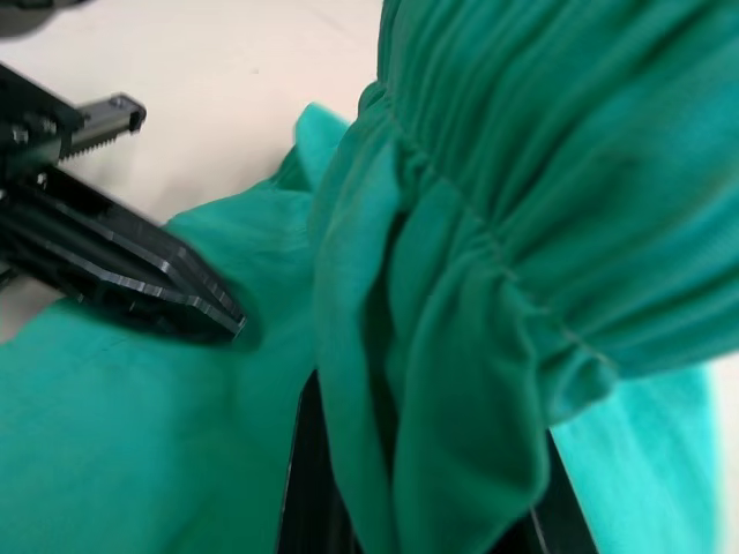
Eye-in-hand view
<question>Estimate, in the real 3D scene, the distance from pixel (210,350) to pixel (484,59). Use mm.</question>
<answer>About 110 mm apart.</answer>
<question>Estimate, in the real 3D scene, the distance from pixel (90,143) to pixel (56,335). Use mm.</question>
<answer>About 65 mm apart.</answer>
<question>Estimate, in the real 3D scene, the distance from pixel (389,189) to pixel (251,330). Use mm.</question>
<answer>About 87 mm apart.</answer>
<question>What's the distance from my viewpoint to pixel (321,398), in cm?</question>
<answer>About 6.5 cm from the camera.</answer>
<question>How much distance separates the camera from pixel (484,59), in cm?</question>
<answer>I'd say 6.1 cm.</answer>
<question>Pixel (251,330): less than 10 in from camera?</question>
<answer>Yep.</answer>
